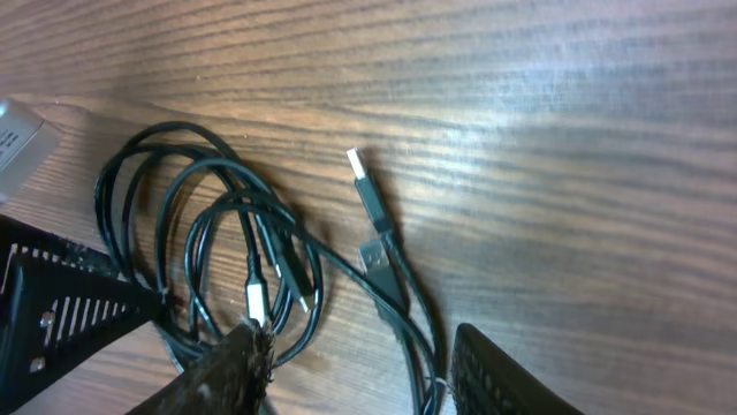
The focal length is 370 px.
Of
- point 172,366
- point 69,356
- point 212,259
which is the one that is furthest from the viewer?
point 172,366

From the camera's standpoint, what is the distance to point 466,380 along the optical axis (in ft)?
0.275

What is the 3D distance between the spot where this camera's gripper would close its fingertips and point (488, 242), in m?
0.090

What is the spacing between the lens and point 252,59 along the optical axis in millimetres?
199

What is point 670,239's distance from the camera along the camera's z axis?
138 millimetres

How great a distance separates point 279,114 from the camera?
0.646ft

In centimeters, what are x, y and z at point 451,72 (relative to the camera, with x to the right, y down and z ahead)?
(3.7, -5.8, 16.0)

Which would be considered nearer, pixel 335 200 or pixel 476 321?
pixel 476 321

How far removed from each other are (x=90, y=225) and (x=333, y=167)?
20.6cm

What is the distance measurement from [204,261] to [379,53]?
0.527ft

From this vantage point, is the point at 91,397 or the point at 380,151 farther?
the point at 91,397

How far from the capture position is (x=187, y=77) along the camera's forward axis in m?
0.218

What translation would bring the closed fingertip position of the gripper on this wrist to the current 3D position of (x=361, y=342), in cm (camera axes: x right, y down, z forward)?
(-0.2, 3.7, 10.0)

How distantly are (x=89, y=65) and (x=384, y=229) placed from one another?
235mm

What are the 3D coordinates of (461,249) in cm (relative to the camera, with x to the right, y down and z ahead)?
(4.3, 2.0, 16.9)

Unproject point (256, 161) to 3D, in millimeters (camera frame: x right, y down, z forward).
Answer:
(-60, -24, 207)

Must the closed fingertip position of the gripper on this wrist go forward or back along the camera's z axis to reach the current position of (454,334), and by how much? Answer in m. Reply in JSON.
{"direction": "forward", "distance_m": 0.080}

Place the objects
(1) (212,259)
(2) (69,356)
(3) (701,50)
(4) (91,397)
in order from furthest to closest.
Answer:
(4) (91,397), (1) (212,259), (2) (69,356), (3) (701,50)

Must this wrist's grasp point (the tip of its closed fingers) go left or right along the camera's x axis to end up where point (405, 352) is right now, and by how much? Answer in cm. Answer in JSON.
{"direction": "right", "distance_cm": 2.0}

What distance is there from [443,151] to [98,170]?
242mm

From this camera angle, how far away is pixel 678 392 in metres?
0.143

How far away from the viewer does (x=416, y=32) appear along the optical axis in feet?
0.539

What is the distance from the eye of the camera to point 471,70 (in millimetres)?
158

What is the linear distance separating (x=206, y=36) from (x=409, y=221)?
0.154 metres

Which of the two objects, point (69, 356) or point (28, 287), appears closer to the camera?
point (28, 287)

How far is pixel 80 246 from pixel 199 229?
0.085 meters

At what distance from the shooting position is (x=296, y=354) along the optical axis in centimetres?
20.8
